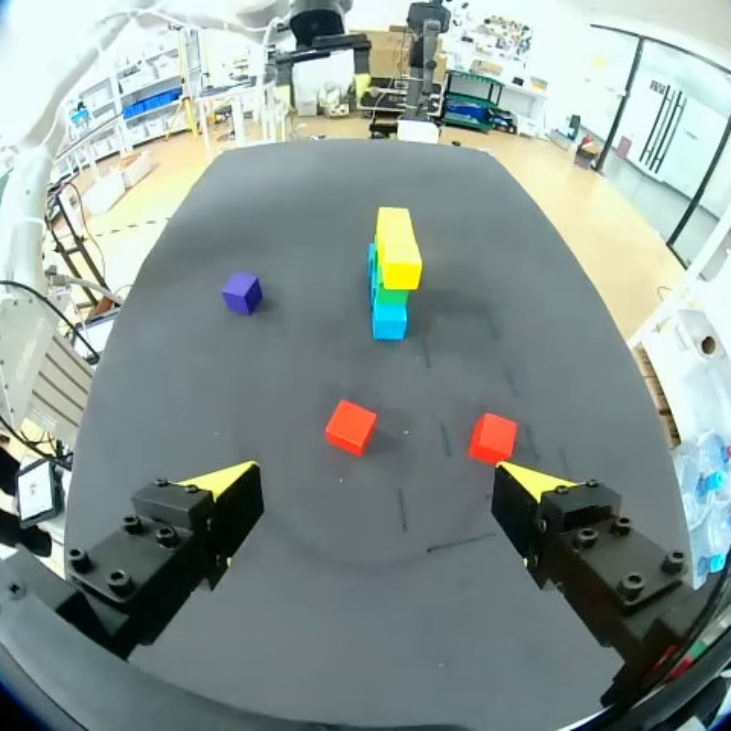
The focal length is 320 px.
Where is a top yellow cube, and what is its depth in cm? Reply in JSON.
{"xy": [401, 262], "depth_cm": 25.6}
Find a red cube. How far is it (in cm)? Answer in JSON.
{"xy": [351, 427], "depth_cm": 23.7}
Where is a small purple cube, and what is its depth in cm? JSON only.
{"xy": [242, 293], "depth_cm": 30.1}
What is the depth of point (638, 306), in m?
1.659
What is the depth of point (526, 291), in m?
0.387
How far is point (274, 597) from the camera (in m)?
0.180
